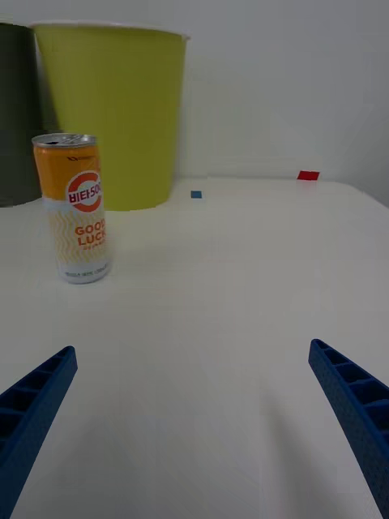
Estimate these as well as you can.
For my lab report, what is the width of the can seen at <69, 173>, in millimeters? 47 millimeters
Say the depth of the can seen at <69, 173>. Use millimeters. 255 millimeters
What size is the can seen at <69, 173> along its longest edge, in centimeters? 13.9 centimeters
